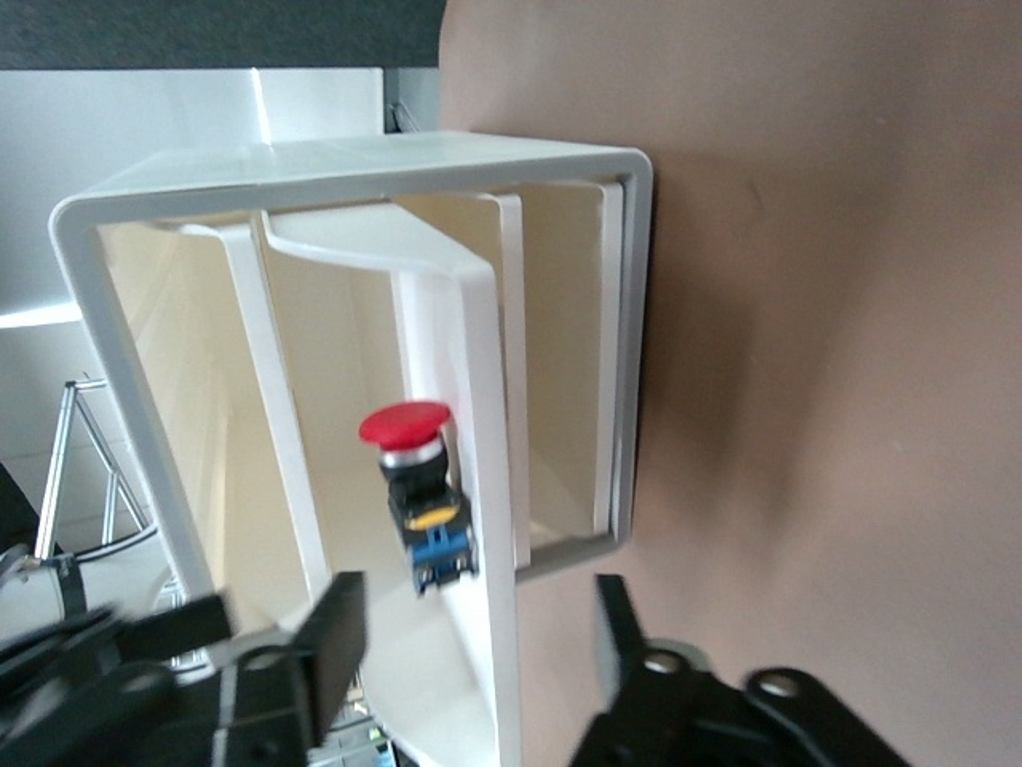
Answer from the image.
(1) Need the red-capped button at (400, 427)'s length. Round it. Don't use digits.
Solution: three centimetres
